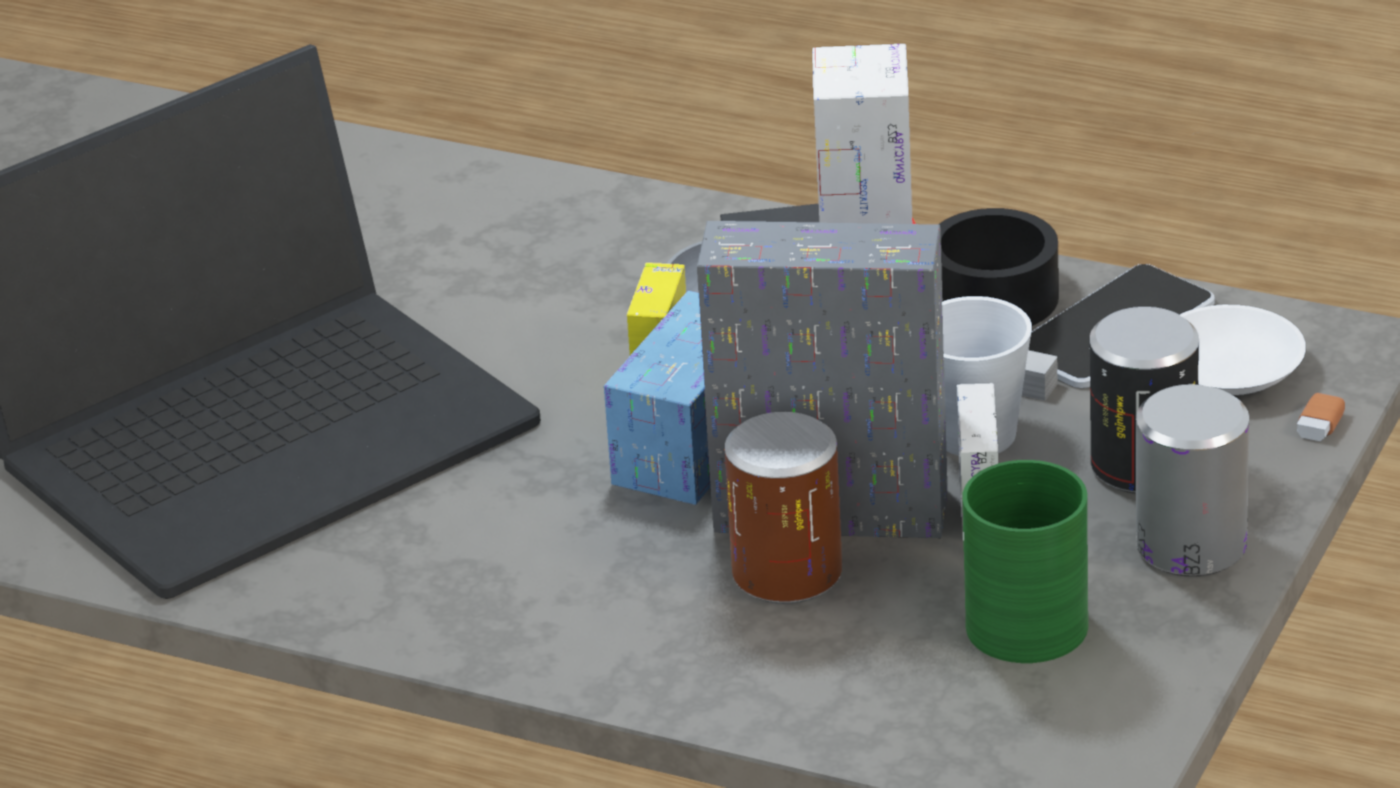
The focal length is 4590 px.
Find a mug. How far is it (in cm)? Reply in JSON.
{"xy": [1025, 561], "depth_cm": 294.9}
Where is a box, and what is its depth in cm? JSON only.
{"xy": [833, 357], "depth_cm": 304.2}
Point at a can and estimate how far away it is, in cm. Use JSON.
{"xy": [1129, 378], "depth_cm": 309.0}
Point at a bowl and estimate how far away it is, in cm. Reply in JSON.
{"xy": [1244, 347], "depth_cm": 328.2}
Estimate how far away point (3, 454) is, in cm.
323.6
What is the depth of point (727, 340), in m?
3.04
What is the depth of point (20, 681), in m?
4.58
